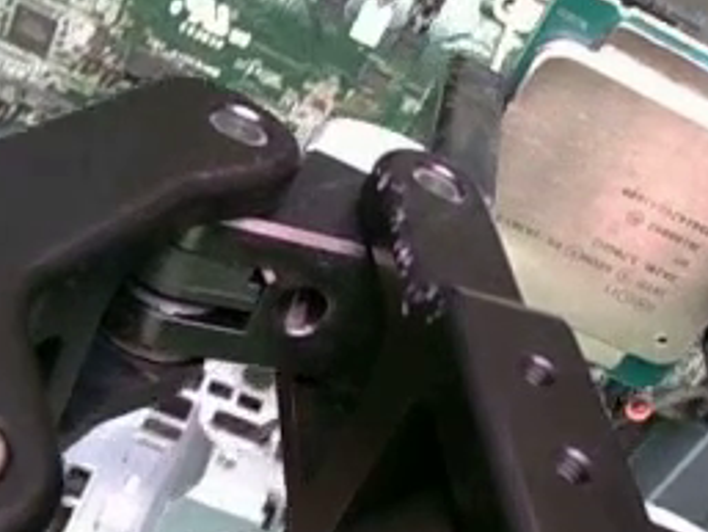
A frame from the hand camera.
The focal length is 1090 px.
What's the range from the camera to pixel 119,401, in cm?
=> 10.6
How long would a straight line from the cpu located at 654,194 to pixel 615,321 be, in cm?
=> 2.2
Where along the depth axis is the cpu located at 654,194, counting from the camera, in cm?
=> 14.0
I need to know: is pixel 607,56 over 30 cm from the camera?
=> nope
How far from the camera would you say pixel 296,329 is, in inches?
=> 4.3
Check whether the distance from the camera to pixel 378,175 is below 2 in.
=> nope
